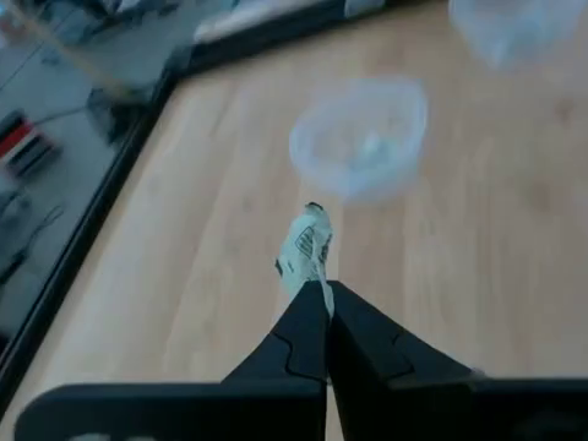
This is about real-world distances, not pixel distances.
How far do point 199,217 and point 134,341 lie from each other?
0.426 ft

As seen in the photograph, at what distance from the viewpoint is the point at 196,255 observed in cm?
36.4

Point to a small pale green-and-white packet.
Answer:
(305,249)

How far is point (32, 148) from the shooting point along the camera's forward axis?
2901mm

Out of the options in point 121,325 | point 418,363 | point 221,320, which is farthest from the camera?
point 121,325

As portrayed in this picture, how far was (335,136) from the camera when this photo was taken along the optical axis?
34.0cm

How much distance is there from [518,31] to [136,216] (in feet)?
1.334

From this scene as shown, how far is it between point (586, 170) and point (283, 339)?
0.878ft

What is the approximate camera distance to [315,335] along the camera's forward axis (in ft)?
0.242

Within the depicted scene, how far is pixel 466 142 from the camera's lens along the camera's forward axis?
1.023 feet

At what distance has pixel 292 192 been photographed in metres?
0.360

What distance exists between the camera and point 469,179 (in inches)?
11.42

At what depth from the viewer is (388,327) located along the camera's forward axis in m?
0.077

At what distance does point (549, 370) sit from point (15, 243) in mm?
2948

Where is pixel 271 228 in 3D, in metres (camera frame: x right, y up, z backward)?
(-0.020, -0.007, -0.344)

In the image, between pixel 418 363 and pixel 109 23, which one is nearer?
pixel 418 363

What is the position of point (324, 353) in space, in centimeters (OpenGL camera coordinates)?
(0.5, -2.3, -6.8)

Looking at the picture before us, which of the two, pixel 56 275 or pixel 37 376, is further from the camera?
pixel 56 275
